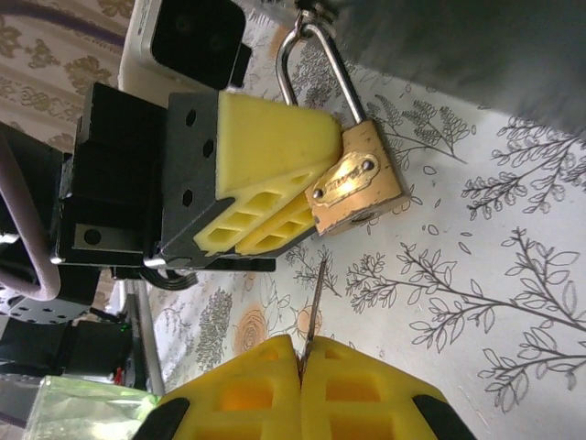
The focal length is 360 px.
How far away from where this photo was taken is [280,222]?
128 millimetres

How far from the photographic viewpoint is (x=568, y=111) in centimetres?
9.8

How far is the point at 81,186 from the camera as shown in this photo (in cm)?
12.6

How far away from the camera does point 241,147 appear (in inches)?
4.11

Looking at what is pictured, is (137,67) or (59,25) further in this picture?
(59,25)

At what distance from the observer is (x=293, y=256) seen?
19.6 centimetres

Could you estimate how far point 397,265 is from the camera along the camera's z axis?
13.3 cm

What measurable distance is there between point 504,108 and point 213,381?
0.382 ft

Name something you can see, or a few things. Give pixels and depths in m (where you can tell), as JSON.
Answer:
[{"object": "key", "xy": [316, 304]}, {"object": "small brass padlock", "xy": [357, 179], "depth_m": 0.101}]

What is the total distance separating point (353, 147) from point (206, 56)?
3.96 inches

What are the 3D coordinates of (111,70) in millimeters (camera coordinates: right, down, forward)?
(-328, -265, 629)

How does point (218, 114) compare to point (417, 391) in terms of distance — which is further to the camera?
point (218, 114)

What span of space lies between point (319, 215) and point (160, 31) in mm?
107

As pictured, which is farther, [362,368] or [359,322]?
[359,322]

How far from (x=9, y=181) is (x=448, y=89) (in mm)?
162

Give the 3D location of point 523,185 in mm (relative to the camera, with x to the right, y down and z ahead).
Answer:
(66, -10, 103)

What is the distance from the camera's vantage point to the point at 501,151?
111mm

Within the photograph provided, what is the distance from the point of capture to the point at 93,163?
129mm
